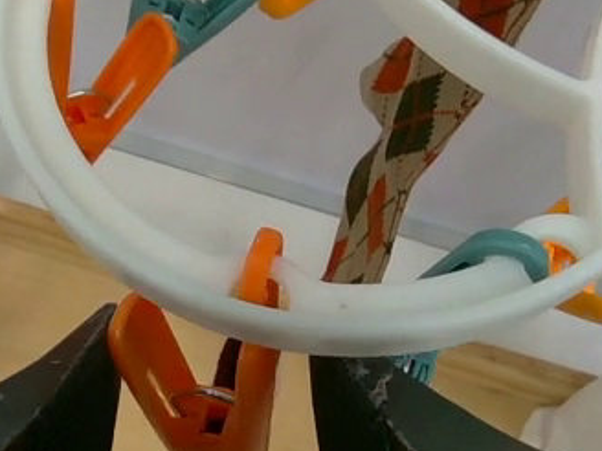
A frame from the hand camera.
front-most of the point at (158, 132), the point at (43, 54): the point at (43, 54)
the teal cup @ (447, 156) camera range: not in the image
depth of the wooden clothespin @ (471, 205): not in this picture
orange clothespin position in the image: (195, 406)
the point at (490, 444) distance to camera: 3 inches
